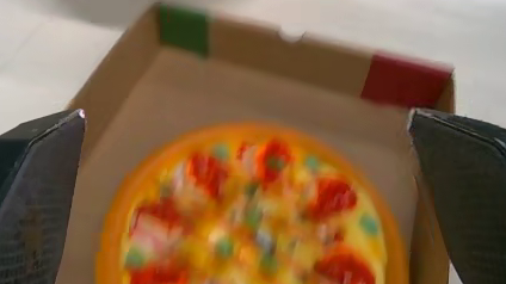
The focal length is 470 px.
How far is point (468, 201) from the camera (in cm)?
8.0
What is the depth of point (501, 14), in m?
0.400
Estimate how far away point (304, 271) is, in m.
0.248
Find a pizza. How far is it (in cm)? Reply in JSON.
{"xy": [251, 253], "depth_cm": 25.5}
